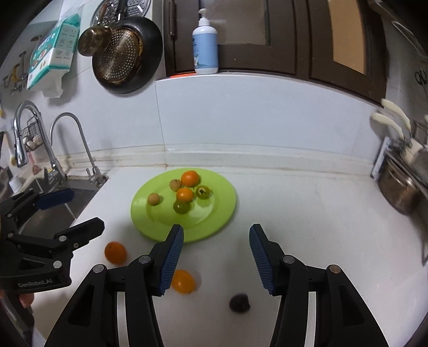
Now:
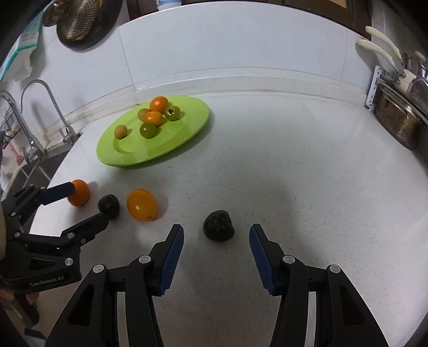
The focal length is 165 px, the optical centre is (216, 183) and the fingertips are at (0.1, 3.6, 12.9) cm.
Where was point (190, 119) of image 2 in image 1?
[217, 200]
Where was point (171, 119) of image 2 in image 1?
[200, 197]
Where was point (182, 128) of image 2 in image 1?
[211, 210]
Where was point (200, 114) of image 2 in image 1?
[227, 196]
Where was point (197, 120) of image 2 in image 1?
[224, 202]
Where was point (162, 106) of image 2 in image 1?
[192, 182]
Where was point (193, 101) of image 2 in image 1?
[220, 180]
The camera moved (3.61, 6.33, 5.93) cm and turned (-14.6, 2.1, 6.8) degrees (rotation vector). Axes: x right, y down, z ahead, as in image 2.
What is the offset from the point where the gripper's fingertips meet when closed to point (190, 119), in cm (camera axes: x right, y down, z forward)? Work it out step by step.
Same point in image 1: (217, 200)
Lens distortion: too large to triangulate
Depth by eye ≈ 26.8 cm
Right of the camera ≈ -4.5 cm
Down from the camera ≈ -11.1 cm
From the fingertips = (right, down, depth) - fingertips = (-4.5, -11.1, 26.8) - (0.1, 3.6, 12.9) = (-4.6, -14.7, 13.9) cm
Between the fingers? no
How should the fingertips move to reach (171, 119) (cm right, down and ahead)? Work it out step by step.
Same point in image 1: (200, 197)
Lens distortion: too large to triangulate
Depth by eye ≈ 27.5 cm
Right of the camera ≈ -8.2 cm
Down from the camera ≈ -11.5 cm
From the fingertips = (right, down, depth) - fingertips = (-8.2, -11.5, 27.5) - (0.1, 3.6, 12.9) = (-8.3, -15.1, 14.6) cm
Between the fingers? no
